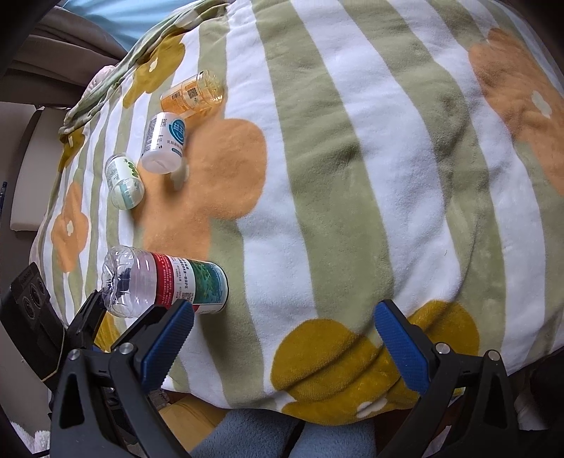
depth reading for the spot at <238, 101>: 9.3 in
nearer the camera, the spot at <444, 166> or the spot at <335, 76>: The spot at <444, 166>
the spot at <344, 307> z distance from camera: 6.8 in
closest between the spot at <223, 70> and the spot at <392, 264>: The spot at <392, 264>
3D distance between the spot at <175, 219> and the spot at <444, 166>: 12.6 in
the spot at <175, 219> z-depth: 10.4 in
direct distance the spot at <223, 70>–the spot at <392, 264>: 14.1 in
point-to-point distance the spot at <335, 76>–the spot at <344, 307>: 9.7 in
